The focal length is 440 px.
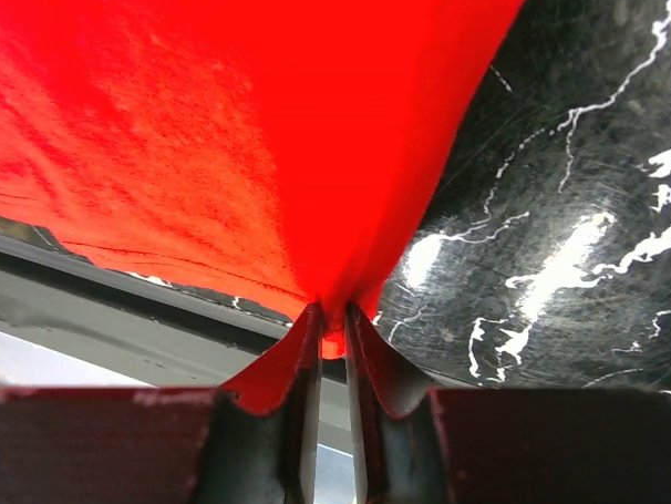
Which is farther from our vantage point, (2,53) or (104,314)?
(104,314)

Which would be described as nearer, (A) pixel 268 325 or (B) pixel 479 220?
(B) pixel 479 220

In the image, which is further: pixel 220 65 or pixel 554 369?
pixel 554 369

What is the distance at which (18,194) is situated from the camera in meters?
0.154

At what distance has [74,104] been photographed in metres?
0.113

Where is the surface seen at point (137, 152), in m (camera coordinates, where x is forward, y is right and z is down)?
(0.120, -0.055, -0.028)

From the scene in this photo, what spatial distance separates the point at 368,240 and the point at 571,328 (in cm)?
7.0

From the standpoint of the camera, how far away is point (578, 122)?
83mm

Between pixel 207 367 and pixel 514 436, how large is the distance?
25.1cm

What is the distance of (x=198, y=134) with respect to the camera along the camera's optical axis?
0.109 m

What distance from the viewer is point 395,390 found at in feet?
0.251

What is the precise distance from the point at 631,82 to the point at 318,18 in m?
0.056

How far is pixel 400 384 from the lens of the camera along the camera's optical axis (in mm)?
80

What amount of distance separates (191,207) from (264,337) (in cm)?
10.2

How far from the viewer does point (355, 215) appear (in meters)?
0.113

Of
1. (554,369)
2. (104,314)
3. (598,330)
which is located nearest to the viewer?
(598,330)

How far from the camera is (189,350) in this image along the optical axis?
0.811 feet

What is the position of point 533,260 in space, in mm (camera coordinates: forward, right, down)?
(114, 52, 2)

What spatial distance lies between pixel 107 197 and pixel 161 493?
0.126 meters

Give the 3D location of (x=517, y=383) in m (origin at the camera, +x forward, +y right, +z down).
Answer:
(0.167, 0.071, 0.051)

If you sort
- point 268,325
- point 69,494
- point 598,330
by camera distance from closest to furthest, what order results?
point 69,494 → point 598,330 → point 268,325

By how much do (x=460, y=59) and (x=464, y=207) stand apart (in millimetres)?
39

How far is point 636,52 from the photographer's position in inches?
2.80
